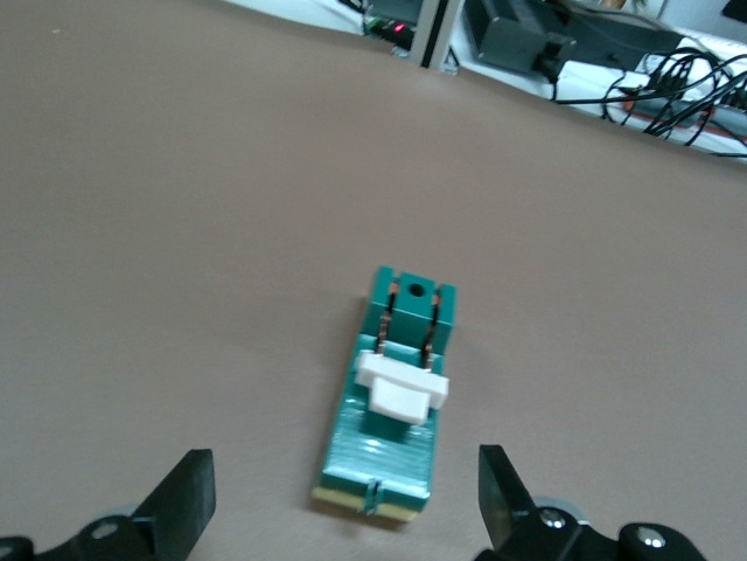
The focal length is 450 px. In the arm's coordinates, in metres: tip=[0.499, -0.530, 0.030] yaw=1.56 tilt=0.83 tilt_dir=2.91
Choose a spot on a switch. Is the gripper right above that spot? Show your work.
Switch: at (390, 399)
Where the gripper would land: (345, 464)
Error right in the picture ≈ 0.015 m
Error up in the picture ≈ 0.021 m
Picture right, in the arm's axes = (cos(yaw), sin(yaw)) = (cos(1.56), sin(1.56)) = (0.011, 1.000)
Picture up, in the arm's axes = (-sin(yaw), cos(yaw)) = (-1.000, 0.011)
Move = error right × picture right + error up × picture up = 0.015 × (0.011, 1.000) + 0.021 × (-1.000, 0.011) = (-0.021, 0.015) m
Target = tip + move = (0.499, -0.530) + (-0.021, 0.015) = (0.478, -0.515) m
Distance to move = √((-0.021)² + 0.015²) = 0.026 m
Lined up (within 0.02 m)? 0.026 ≥ 0.02, so no
